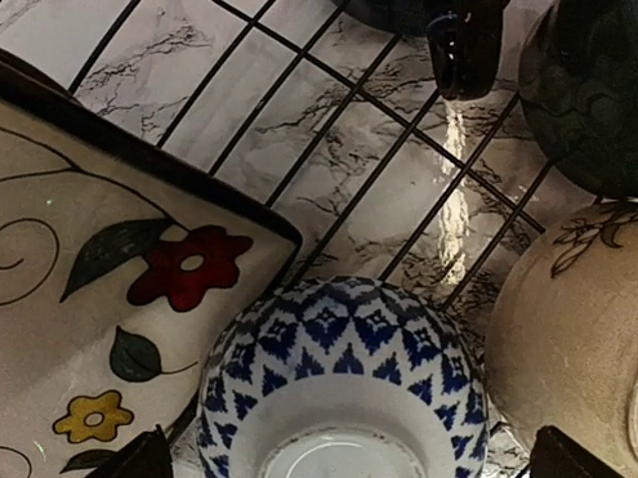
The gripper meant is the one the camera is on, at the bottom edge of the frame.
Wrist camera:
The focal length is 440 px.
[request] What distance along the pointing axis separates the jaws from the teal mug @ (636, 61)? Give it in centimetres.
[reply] 3
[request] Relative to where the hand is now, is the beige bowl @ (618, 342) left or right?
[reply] right
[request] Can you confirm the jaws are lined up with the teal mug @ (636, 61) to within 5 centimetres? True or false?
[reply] false
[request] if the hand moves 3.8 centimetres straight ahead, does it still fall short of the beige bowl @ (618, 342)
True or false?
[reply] false
